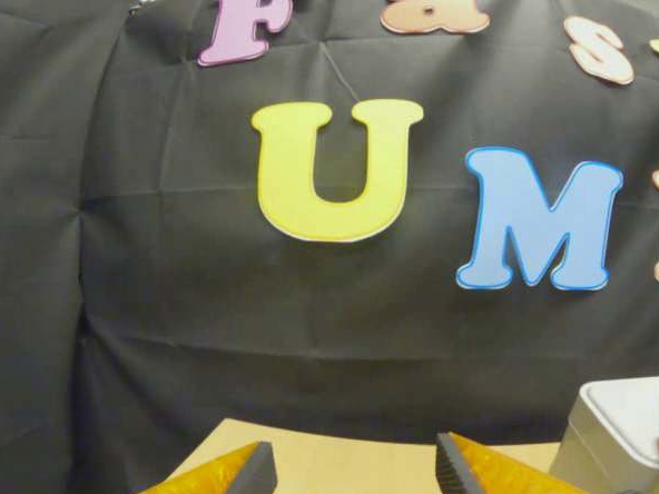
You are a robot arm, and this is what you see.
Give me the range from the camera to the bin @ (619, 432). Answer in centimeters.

25.4

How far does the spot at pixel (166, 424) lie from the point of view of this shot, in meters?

0.791

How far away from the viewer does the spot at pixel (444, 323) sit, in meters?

0.719

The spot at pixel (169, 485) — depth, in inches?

3.5

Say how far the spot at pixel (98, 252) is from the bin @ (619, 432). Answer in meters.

1.155

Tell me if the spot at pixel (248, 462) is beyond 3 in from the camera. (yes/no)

Yes.

